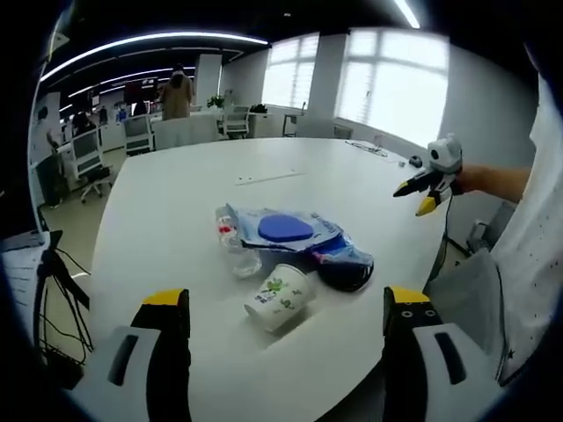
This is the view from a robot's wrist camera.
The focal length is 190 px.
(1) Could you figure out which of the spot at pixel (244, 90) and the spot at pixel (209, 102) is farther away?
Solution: I think the spot at pixel (244, 90).
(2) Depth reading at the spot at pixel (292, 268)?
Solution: That's 25 centimeters.
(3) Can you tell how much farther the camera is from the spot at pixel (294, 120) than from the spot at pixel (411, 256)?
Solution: The gap is 264 centimeters.
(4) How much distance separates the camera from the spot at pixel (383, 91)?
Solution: Close to 198 centimeters.
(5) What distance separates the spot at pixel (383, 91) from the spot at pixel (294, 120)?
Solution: approx 163 centimeters
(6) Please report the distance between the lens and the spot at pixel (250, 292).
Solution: That's 27 centimeters.
